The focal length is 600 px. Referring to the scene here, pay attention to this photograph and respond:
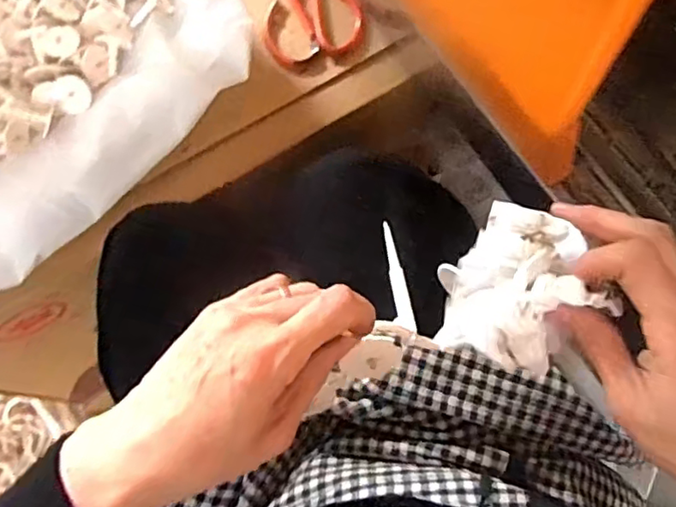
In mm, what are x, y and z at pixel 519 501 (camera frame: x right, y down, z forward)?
(129, 174, 421)

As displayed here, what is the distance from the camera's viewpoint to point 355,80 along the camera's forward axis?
2.078ft

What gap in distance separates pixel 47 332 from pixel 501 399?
0.461 m

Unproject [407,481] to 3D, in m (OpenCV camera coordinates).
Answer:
(0.052, 0.164, 0.442)

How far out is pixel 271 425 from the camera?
0.913 feet

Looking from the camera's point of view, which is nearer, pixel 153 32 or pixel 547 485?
pixel 547 485

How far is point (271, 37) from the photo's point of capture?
2.120ft

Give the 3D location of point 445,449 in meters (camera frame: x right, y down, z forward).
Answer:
(0.083, 0.148, 0.461)

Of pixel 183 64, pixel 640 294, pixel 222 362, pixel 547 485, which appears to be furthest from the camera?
pixel 183 64

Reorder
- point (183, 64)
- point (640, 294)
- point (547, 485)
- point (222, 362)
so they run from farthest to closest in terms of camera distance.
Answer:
point (183, 64)
point (547, 485)
point (222, 362)
point (640, 294)

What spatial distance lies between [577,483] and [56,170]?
0.550 meters

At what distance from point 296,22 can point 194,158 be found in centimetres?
18.1

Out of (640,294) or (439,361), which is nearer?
(640,294)

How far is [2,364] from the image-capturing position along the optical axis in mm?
641

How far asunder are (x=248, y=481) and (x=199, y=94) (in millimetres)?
361

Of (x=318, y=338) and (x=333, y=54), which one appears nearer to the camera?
(x=318, y=338)

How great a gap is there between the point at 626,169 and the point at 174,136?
42.3 centimetres

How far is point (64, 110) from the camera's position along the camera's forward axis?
2.052ft

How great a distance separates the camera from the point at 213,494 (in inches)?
18.63

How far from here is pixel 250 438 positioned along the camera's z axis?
10.79 inches

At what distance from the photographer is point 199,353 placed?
0.279 meters

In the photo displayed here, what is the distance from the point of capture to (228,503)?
0.473 m

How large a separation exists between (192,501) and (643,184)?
428 mm
